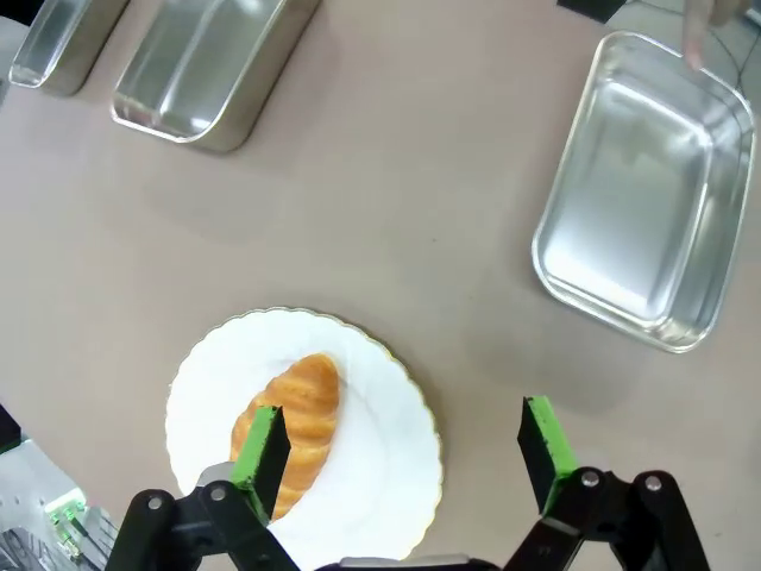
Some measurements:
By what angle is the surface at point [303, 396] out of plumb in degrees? 82
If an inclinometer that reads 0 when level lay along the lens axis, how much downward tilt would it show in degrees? 79
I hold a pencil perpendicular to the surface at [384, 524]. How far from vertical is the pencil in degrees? 10
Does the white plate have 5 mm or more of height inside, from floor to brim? yes
